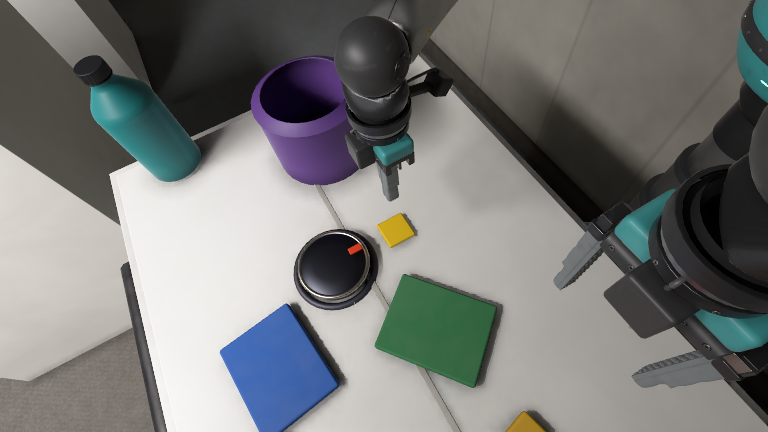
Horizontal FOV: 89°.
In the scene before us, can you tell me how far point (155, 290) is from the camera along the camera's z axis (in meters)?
0.655

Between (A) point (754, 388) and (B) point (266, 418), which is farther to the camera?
(A) point (754, 388)

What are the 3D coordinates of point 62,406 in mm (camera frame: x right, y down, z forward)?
(-1155, 684, 1407)

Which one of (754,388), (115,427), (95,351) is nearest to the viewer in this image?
(754,388)

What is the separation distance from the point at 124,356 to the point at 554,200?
5.254 feet

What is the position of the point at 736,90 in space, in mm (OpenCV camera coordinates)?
(811, -289, 900)

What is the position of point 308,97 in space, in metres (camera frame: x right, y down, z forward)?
(-0.148, -0.232, 0.766)

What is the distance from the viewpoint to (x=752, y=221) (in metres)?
0.155

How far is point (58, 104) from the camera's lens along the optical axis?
44.23 inches

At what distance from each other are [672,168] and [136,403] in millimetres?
1725

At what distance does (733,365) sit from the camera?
20.9cm

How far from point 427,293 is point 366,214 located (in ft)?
0.592

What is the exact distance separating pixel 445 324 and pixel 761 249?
0.450 meters

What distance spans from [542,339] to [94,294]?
1374mm

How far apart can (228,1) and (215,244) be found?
2490 millimetres

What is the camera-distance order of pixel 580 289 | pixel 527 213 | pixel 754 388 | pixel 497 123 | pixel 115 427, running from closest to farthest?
pixel 580 289 → pixel 527 213 → pixel 754 388 → pixel 115 427 → pixel 497 123

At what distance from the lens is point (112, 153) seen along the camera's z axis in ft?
4.309

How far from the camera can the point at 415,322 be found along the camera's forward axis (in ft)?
1.886

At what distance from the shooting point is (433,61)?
2119mm

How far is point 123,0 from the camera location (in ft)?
8.838

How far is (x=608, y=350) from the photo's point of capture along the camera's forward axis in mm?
546

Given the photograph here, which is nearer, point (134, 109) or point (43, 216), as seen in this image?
point (134, 109)

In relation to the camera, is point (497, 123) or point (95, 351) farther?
point (497, 123)
